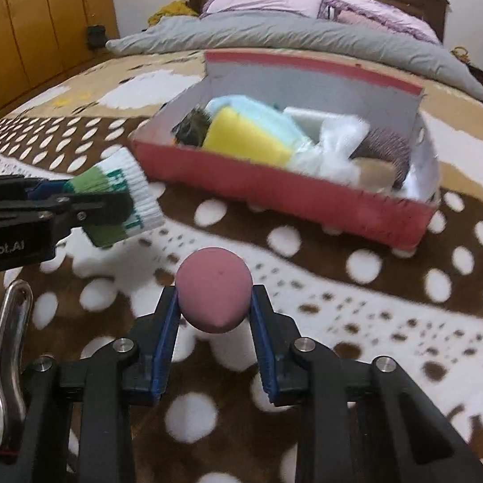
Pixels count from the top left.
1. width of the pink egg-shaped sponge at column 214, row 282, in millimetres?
32 mm
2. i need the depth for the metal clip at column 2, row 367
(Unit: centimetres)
5.5 cm
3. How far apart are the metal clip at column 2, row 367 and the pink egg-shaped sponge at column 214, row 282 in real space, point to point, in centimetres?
8.8 cm
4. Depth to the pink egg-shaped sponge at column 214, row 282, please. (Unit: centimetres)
11.2 cm
